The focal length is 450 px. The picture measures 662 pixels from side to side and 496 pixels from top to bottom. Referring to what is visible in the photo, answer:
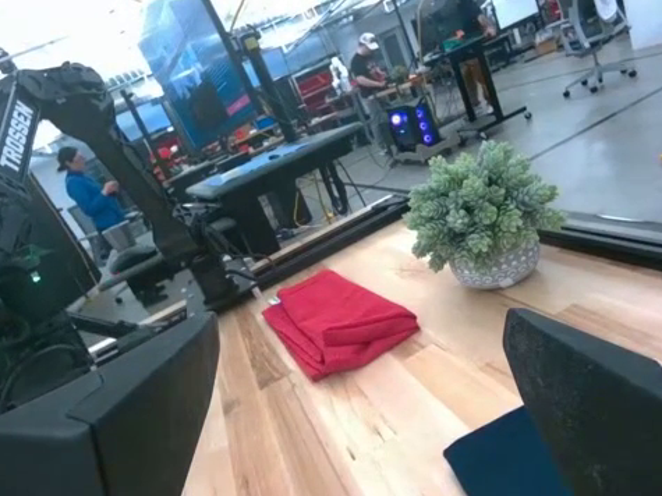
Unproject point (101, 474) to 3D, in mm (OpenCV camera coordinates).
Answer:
(-31, 30, 59)

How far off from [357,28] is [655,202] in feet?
10.02

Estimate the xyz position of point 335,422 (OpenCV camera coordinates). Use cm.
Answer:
(0.3, 15.1, 39.1)

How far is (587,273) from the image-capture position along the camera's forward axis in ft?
1.45

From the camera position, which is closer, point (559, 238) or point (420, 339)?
point (420, 339)

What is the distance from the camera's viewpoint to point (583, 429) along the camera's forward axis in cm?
8.1

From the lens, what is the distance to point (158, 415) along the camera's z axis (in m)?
0.07

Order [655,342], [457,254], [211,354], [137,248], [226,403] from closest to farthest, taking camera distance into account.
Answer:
[211,354]
[655,342]
[457,254]
[226,403]
[137,248]

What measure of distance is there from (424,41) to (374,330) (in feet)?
14.47

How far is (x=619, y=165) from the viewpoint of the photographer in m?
2.75

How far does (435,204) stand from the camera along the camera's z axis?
436mm

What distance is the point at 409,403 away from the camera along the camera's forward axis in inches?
14.84

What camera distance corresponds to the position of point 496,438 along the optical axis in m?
0.30

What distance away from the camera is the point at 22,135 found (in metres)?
0.46

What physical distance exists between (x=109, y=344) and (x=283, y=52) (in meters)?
4.04

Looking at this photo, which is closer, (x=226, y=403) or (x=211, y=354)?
(x=211, y=354)

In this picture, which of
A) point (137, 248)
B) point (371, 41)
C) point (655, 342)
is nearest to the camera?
point (655, 342)

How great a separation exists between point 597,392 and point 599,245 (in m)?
0.44

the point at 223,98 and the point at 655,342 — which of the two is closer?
the point at 655,342

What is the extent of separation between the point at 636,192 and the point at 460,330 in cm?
242.1

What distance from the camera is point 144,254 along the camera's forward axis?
43.05 inches

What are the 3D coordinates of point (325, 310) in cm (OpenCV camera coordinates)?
(-0.8, 7.9, 58.0)

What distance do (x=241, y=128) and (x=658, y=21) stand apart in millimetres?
5118
